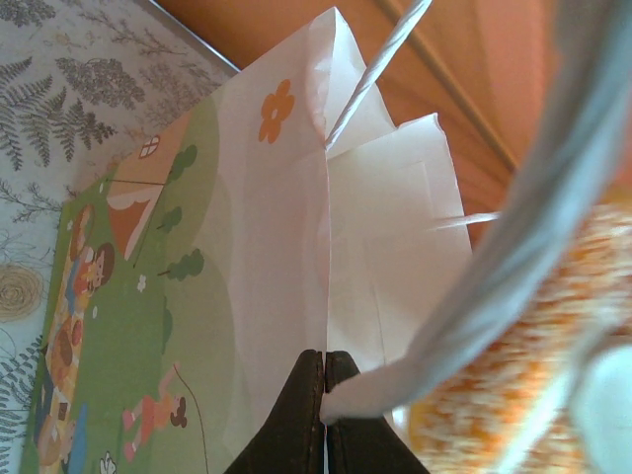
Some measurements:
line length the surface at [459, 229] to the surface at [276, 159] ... 106 millimetres
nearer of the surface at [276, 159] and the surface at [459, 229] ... the surface at [276, 159]
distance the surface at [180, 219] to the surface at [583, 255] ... 151 millimetres
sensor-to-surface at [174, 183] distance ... 185 millimetres
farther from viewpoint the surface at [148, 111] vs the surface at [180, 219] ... the surface at [148, 111]
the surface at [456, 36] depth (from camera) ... 457 millimetres
